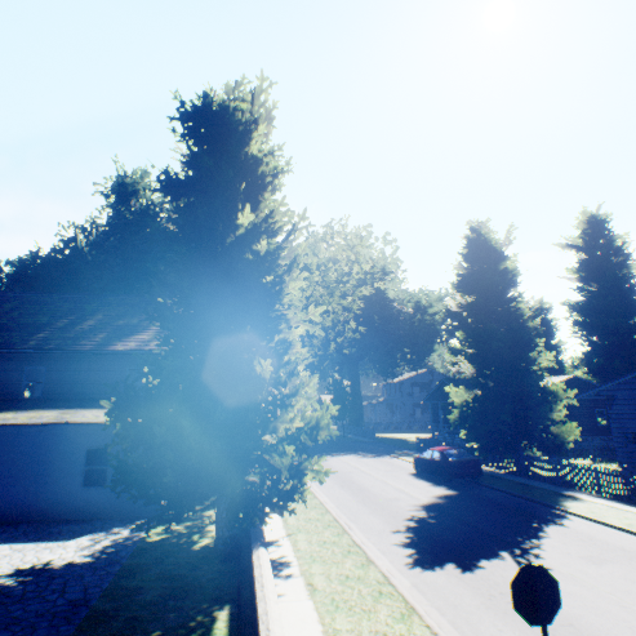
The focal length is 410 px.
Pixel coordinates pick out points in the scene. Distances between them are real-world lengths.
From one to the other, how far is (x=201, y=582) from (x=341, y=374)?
61.8 m

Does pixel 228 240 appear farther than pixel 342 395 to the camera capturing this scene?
No

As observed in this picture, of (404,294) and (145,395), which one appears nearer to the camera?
(145,395)

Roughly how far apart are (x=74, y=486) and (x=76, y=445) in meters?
1.49

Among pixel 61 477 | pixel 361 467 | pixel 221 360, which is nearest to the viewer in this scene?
pixel 221 360

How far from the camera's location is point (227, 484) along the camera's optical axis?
10.6 meters

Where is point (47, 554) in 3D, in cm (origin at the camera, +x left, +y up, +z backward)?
(772, -666, -1182)

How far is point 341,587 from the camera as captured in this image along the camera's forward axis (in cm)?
961

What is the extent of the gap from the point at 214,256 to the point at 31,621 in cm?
880

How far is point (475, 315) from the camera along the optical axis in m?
26.5

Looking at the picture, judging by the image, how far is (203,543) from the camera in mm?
12831

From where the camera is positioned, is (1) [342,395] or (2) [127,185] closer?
(2) [127,185]

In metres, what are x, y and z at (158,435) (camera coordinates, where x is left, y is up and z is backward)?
(3.78, -2.72, -9.72)

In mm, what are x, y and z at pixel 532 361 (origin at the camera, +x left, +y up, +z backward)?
(-12751, -2517, -25661)

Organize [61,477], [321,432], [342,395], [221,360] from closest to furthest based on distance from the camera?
1. [221,360]
2. [321,432]
3. [61,477]
4. [342,395]

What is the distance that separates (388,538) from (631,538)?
7.41 metres

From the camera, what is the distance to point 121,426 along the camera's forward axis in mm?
12287

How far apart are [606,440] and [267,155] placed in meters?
32.6

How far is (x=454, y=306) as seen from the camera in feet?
92.1

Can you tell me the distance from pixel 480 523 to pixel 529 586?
12269mm

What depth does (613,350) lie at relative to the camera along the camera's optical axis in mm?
45259

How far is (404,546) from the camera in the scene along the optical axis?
41.9 feet

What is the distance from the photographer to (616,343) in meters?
44.4
